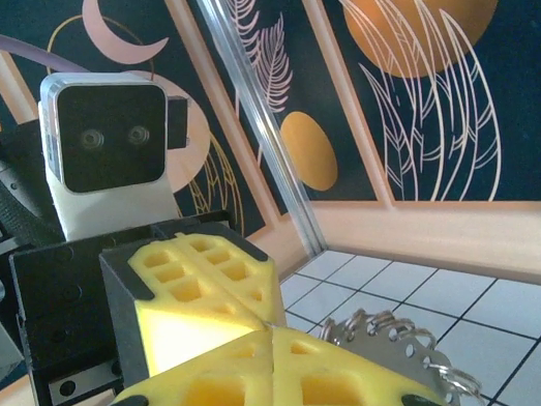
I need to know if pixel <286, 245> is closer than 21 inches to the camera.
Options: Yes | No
No
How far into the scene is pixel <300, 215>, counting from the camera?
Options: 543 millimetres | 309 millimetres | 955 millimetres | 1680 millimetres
955 millimetres
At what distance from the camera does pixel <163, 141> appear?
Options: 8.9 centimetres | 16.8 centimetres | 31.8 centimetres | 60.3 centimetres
16.8 centimetres
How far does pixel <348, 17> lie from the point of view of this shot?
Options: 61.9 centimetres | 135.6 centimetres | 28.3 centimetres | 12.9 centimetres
61.9 centimetres
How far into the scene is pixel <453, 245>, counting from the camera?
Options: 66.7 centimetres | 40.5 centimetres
66.7 centimetres
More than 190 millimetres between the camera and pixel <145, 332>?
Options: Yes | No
No
